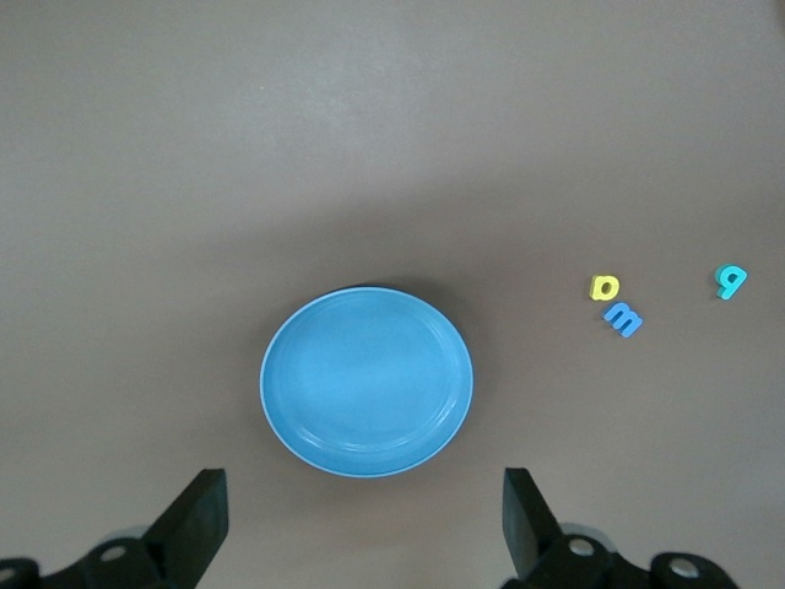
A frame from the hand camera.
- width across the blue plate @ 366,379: 20 cm
